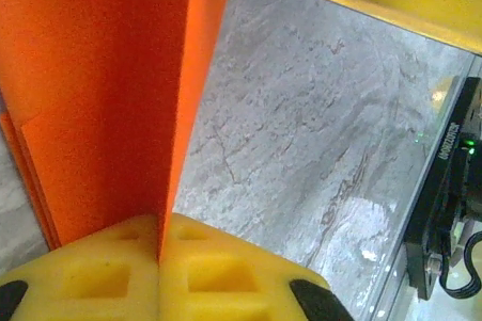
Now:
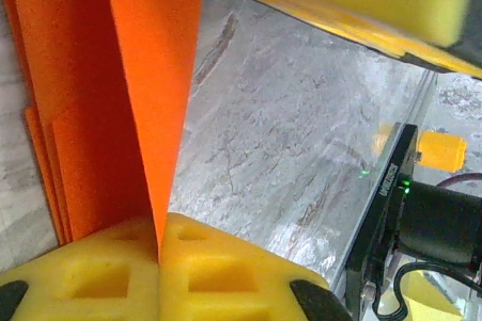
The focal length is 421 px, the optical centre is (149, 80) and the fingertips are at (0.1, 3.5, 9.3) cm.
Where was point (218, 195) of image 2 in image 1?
[215, 187]
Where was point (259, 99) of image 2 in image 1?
[254, 77]
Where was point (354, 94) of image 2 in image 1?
[388, 54]
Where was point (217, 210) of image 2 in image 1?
[216, 203]
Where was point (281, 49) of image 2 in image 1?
[277, 18]
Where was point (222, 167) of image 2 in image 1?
[216, 157]
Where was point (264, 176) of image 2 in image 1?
[275, 159]
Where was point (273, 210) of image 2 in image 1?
[293, 193]
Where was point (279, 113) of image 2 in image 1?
[285, 88]
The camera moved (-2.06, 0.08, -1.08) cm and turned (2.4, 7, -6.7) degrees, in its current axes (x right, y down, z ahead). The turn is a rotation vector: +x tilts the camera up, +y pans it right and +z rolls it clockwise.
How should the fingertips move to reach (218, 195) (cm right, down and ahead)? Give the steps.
Match in image 1: (215, 187)
Lens distortion: small
Corrected for the turn = (215, 187) rotated by (-2.4, -7, 6.7) degrees = (150, 209)
Disparity in x = 150 − 218 = -68 px
Pixels from centre = 150 − 149 = 1 px
Depth = (focal length × move right − pixels from centre × move ahead) ÷ disparity = (421 × (-2.06) − 1 × (-1.08)) ÷ (-68) = (-867.26 − (-1.08)) ÷ (-68) = -866.18 ÷ (-68) = 12.7 cm
Right of the camera = (x − centre x) × depth ÷ focal length = (218 − 149) × 12.7 ÷ 421 = 2.1 cm
Down from the camera = (y − centre y) × depth ÷ focal length = (195 − 80) × 12.7 ÷ 421 = 3.5 cm
From the fingertips = (right, down, depth) − fingertips = (2.1, 3.5, 12.7) − (0.1, 3.5, 9.3) = (2.0, 0.0, 3.4) cm
Between the fingers? no
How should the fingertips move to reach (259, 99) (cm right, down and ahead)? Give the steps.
Match in image 1: (254, 77)
Lens distortion: small
Corrected for the turn = (254, 77) rotated by (-2.4, -7, 6.7) degrees = (200, 104)
Disparity in x = 200 − 259 = -59 px
Pixels from centre = 200 − 149 = 51 px
Depth = (focal length × move right − pixels from centre × move ahead) ÷ disparity = (421 × (-2.06) − 51 × (-1.08)) ÷ (-59) = (-867.26 − (-55.08)) ÷ (-59) = -812.18 ÷ (-59) = 13.8 cm
Right of the camera = (x − centre x) × depth ÷ focal length = (259 − 149) × 13.8 ÷ 421 = 3.6 cm
Down from the camera = (y − centre y) × depth ÷ focal length = (99 − 80) × 13.8 ÷ 421 = 0.6 cm
From the fingertips = (right, down, depth) − fingertips = (3.6, 0.6, 13.8) − (0.1, 3.5, 9.3) = (3.5, -2.9, 4.5) cm
Between the fingers? no
